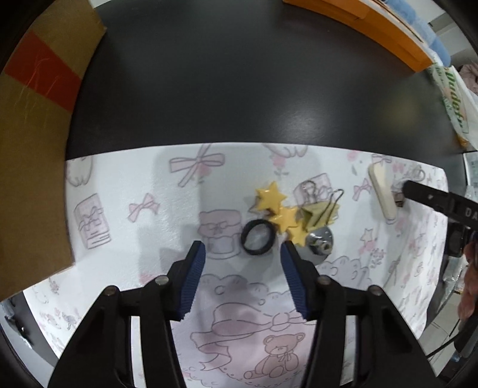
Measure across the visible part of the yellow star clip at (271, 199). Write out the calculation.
Real span ≈ 1.9 cm
Opposite edges: (271, 183), (271, 210)
Span in the image = 210 − 183 = 27 px
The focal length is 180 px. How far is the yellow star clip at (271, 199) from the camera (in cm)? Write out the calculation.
Depth = focal length × real span / span in the image = 180 × 1.9 / 27 = 12.7 cm
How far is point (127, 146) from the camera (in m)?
0.122
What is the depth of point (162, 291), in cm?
6.8
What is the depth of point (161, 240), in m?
0.126
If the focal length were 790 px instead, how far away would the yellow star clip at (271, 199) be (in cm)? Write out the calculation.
Depth = focal length × real span / span in the image = 790 × 1.9 / 27 = 55.6 cm
